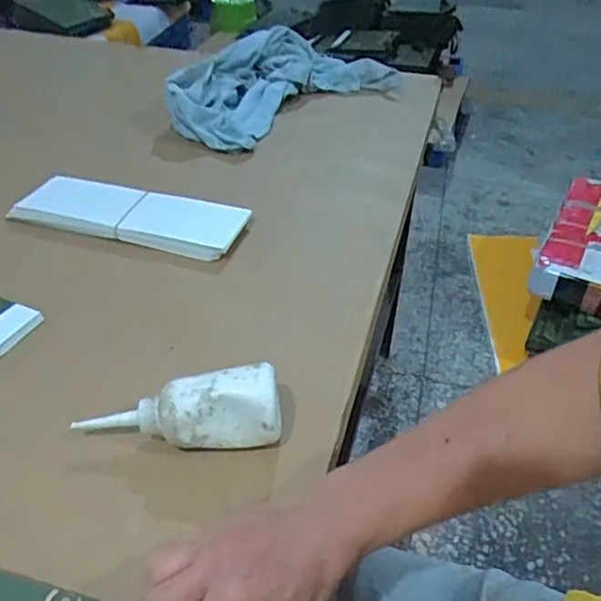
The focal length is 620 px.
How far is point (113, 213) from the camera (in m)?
0.747
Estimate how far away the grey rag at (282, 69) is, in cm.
103.2
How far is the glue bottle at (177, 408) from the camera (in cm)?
49.7
